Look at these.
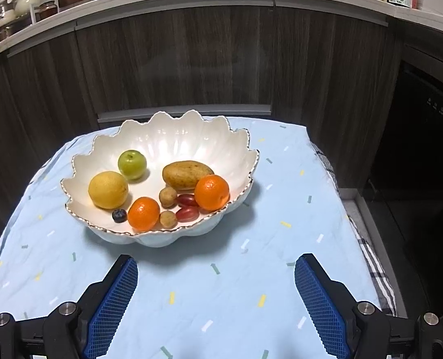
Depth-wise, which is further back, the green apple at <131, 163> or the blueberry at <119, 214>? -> The green apple.
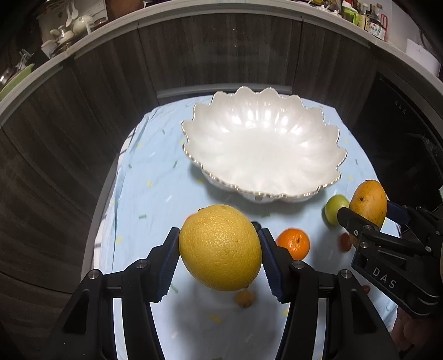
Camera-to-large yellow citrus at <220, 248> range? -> About 9 centimeters.
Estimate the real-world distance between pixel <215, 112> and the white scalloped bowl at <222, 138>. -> About 6 centimeters.
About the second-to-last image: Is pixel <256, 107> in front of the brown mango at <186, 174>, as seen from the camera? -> No.
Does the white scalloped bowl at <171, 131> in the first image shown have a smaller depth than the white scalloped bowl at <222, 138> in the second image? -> No.
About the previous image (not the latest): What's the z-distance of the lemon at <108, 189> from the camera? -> About 32 centimeters.
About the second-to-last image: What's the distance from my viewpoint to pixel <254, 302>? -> About 24 centimeters.
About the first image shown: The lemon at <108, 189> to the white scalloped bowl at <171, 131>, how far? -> About 17 centimeters.
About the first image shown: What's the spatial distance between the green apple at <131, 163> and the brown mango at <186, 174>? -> About 9 centimeters.
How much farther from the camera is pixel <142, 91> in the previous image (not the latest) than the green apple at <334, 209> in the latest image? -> 52 centimeters.
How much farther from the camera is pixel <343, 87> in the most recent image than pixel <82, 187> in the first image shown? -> 18 centimeters.
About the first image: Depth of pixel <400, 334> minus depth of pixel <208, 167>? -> About -32 centimeters.
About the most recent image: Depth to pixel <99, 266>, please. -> About 20 centimeters.
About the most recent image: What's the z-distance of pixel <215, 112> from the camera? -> About 33 centimeters.
